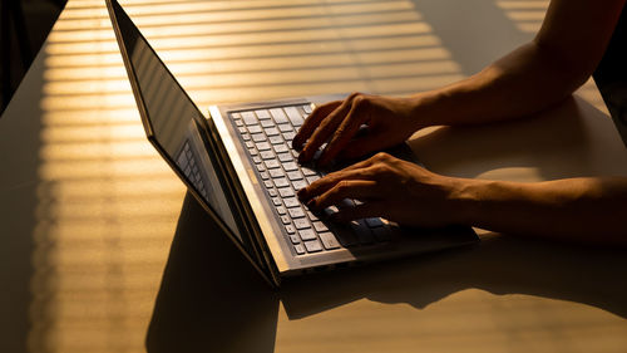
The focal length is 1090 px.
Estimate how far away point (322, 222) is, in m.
1.084
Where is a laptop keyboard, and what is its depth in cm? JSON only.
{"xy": [294, 179], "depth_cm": 114.9}
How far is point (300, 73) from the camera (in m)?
1.333
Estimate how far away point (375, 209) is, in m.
1.072
